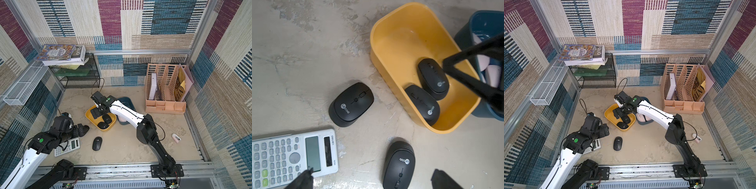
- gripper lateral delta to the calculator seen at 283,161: 16 cm left
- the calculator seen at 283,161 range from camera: 23 cm
